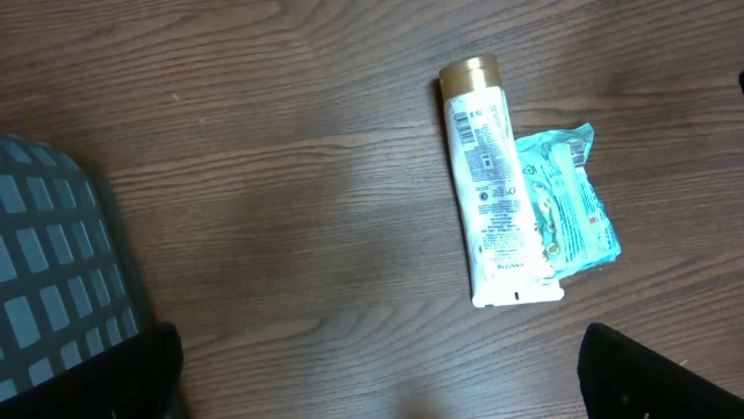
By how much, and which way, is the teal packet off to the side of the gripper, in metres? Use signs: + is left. -0.171
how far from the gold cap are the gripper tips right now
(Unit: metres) 0.254
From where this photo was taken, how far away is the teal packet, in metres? 0.318
